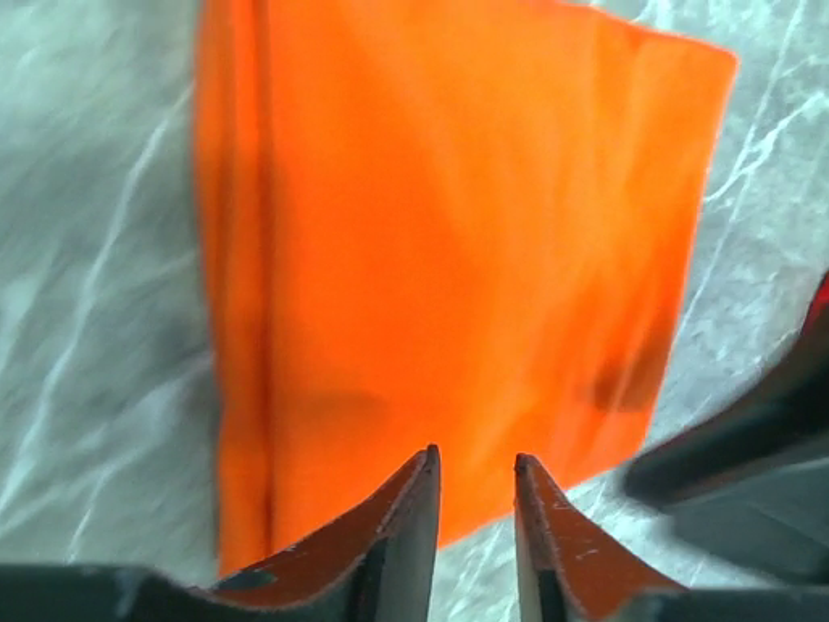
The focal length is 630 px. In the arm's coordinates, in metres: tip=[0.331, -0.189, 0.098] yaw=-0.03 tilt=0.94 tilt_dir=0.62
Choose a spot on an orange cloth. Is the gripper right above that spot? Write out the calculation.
Orange cloth: pixel (450, 189)
Going straight down, the gripper lands at: (323, 393)
Offset right in the picture: about 0.051 m
Offset up in the picture: about 0.058 m
Picture right, in the arm's axes = (cos(yaw), sin(yaw)) = (cos(-0.03), sin(-0.03)) = (1.000, -0.030)
Picture up, in the arm's axes = (-sin(yaw), cos(yaw)) = (0.030, 1.000)
Move = offset right * picture right + offset up * picture up = 0.051 * (1.000, -0.030) + 0.058 * (0.030, 1.000) = (0.053, 0.056) m
Goal = tip + move = (0.331, -0.189) + (0.053, 0.056) = (0.384, -0.133) m
Distance to move = sqrt(0.053^2 + 0.056^2) = 0.077 m
Lined up (within 0.02 m)? 0.077 >= 0.02, so no
